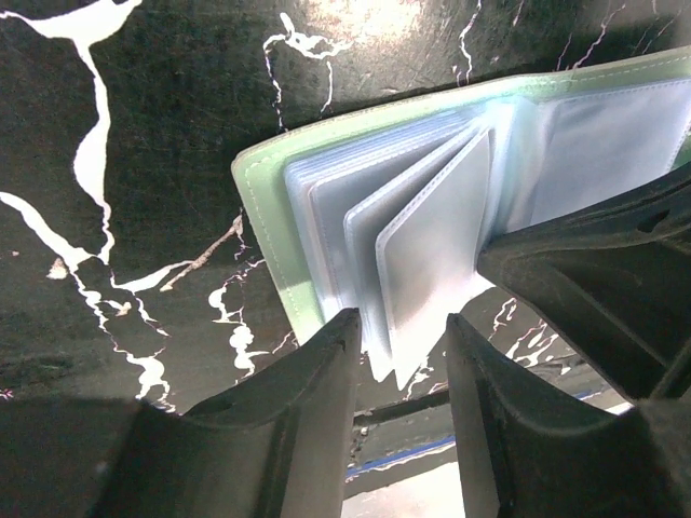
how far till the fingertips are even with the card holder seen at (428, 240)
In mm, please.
23 mm from the fingertips.
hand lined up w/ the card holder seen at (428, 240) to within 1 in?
yes
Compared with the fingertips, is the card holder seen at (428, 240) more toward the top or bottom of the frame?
The card holder seen at (428, 240) is nearer the top of the frame than the fingertips.
